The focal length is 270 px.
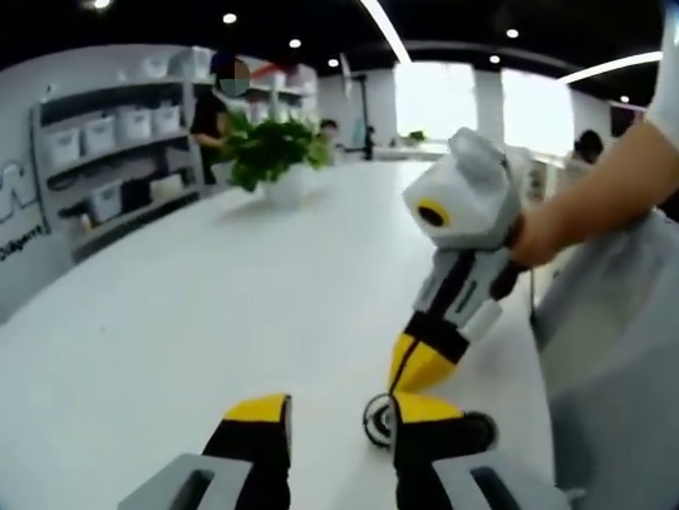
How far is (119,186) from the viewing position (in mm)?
1596

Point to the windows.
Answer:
[446,97]

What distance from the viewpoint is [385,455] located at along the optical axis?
154 millimetres

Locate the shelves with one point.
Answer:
(112, 150)

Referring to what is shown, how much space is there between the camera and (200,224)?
2.476ft

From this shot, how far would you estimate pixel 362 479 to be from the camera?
5.42 inches

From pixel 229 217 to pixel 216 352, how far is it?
1.957 feet

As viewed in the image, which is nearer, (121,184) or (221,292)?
(221,292)

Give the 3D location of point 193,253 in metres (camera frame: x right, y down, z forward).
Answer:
(-0.328, -0.008, 0.541)

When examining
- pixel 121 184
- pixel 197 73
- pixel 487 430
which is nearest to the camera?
pixel 487 430

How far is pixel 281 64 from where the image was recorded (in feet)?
11.126

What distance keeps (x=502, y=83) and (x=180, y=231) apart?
5.389 m

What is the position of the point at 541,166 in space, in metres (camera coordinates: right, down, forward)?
(3.367, -1.536, 3.352)

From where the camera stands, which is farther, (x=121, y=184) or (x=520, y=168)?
(x=520, y=168)

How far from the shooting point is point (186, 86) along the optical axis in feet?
5.690

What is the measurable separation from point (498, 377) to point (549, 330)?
0.340ft

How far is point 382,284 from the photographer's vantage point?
0.369 metres

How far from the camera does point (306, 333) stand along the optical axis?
0.289m

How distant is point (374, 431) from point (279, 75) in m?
3.833
